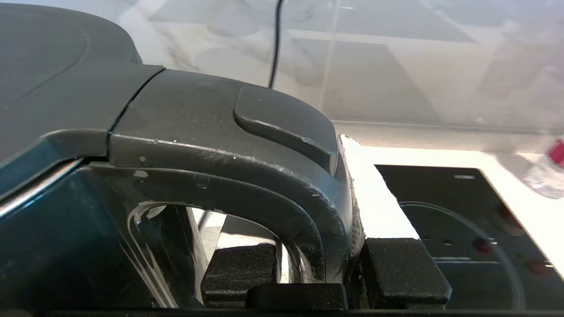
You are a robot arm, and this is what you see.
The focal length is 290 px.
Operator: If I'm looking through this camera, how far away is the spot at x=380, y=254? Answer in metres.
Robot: About 0.070 m
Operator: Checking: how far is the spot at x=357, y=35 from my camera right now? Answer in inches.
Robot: About 17.1 in
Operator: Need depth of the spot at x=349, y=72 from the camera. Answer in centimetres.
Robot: About 47.2 cm
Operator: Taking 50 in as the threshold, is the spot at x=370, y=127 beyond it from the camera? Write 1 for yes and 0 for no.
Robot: 0
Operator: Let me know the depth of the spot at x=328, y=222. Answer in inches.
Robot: About 2.8 in
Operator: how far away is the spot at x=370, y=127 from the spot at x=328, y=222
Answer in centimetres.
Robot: About 49.5 cm
